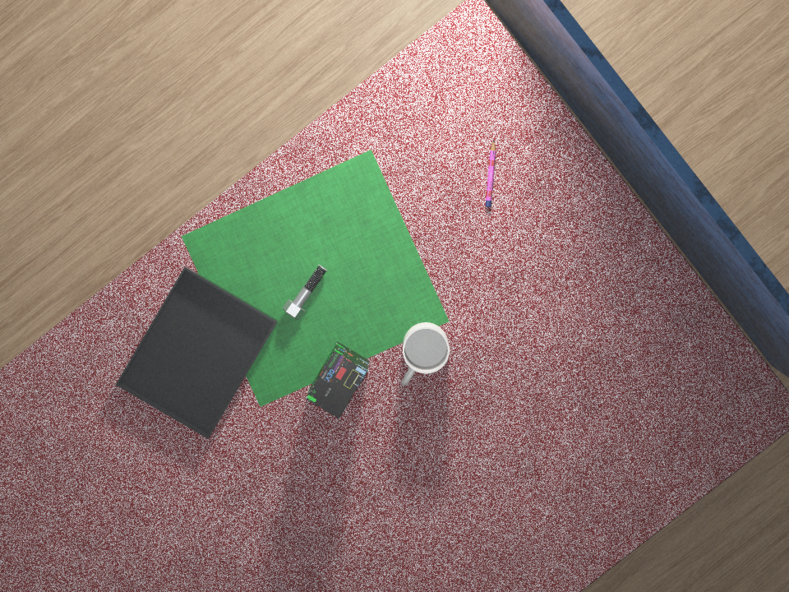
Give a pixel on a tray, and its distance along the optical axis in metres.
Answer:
(196, 352), 3.962 metres

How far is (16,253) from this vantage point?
460.5 cm

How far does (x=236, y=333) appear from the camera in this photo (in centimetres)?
395.9

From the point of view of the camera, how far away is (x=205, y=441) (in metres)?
3.98

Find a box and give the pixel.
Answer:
(338,380)

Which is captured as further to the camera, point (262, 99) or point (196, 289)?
point (262, 99)

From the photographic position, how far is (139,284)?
12.984 ft

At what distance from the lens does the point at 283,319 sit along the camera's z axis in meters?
3.96

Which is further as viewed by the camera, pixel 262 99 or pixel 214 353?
pixel 262 99

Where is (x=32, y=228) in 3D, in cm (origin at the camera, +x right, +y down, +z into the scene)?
(-72.9, -13.6, 460.1)

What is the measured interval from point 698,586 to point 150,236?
131.7 cm

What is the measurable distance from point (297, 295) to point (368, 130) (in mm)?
309

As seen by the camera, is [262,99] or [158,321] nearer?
[158,321]

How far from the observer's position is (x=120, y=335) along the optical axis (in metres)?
3.96

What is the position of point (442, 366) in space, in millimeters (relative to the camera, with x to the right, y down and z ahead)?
(82, 119, 3879)

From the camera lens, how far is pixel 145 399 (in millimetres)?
3951

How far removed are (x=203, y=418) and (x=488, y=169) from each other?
2.150ft

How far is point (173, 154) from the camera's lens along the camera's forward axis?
4587 mm

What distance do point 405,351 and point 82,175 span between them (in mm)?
965
